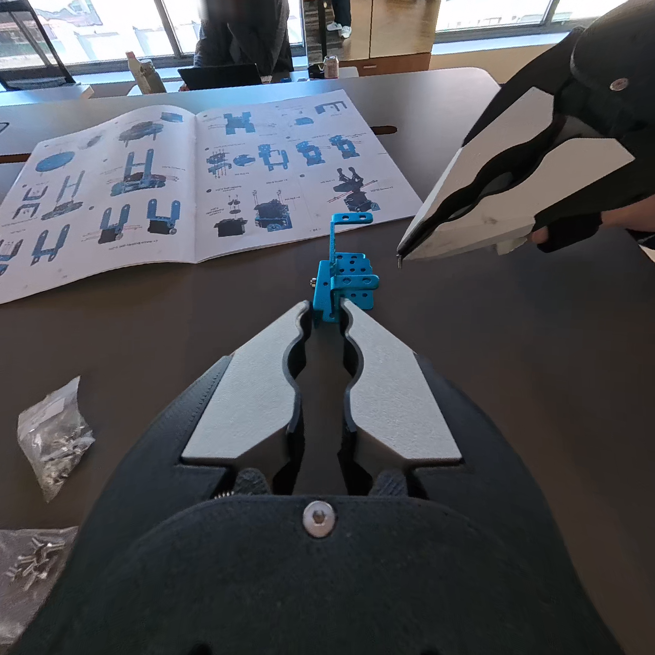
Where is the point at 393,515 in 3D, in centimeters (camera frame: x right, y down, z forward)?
(1.2, 3.5, 5.1)

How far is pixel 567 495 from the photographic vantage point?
13.6cm

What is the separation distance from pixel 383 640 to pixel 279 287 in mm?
197

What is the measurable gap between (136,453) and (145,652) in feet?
0.123

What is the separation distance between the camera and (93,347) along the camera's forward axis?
0.195 meters

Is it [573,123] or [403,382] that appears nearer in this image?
[403,382]

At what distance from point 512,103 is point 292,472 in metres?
0.226

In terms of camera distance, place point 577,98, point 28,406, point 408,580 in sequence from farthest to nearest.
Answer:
point 28,406, point 577,98, point 408,580

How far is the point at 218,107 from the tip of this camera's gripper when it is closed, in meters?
0.406

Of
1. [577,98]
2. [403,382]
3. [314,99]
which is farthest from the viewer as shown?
[314,99]

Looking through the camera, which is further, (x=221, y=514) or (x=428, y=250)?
(x=428, y=250)

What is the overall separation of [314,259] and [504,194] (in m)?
0.134

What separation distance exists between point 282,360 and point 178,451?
1.54 inches

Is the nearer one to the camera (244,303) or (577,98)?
(577,98)

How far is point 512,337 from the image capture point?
0.181m

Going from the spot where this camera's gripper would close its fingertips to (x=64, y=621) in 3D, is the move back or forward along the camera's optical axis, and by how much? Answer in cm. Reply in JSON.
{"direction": "back", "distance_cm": 11.0}

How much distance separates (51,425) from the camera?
155mm

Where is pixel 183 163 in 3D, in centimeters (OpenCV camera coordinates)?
(-15.7, -17.9, 30.1)

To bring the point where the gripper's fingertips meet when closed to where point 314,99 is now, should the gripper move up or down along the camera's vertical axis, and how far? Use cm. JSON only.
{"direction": "up", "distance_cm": 30.4}

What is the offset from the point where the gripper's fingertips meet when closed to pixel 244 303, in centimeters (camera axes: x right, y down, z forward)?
(-6.2, -0.4, 5.5)

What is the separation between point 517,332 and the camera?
18.3 cm

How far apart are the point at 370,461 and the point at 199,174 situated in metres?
0.336

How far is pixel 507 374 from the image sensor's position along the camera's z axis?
16.9 cm

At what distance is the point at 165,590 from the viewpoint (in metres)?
0.042

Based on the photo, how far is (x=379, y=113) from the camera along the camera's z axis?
13.90 inches

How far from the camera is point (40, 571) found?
131mm

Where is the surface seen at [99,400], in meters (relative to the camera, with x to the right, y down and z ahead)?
(-0.145, 0.046, 0.174)
